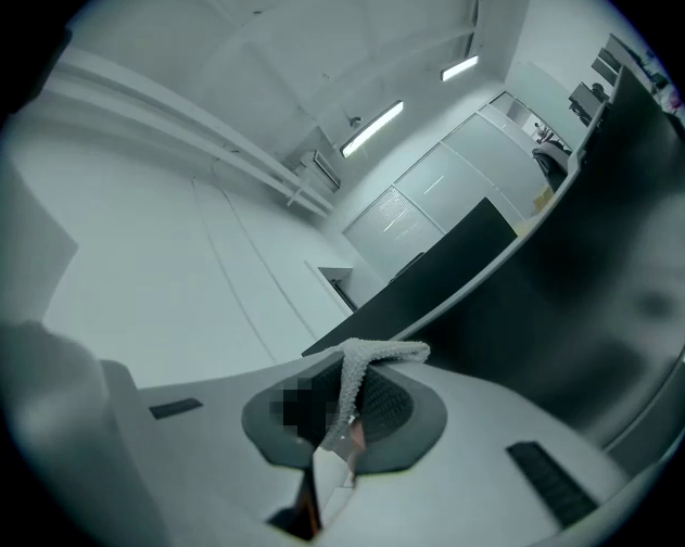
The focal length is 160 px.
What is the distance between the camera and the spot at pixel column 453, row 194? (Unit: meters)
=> approximately 2.10 m
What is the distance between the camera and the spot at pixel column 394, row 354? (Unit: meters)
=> approximately 0.08 m
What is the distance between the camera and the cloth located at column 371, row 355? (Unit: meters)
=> approximately 0.08 m
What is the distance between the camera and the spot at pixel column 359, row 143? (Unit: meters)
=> approximately 1.86 m
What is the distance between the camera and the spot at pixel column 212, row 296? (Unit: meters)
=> approximately 0.61 m
